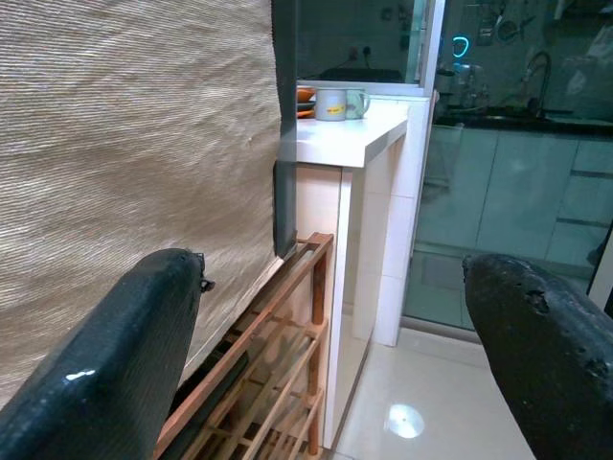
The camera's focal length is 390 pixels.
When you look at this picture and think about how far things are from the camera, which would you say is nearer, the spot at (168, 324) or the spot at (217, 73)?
spot at (168, 324)
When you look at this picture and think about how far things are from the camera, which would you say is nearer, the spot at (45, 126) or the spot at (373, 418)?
spot at (45, 126)
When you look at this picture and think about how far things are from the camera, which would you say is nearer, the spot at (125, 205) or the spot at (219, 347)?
spot at (125, 205)
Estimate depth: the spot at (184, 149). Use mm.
282
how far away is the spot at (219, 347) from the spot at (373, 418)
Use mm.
758
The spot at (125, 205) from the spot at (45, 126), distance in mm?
65
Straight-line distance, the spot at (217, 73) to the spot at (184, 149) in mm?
76
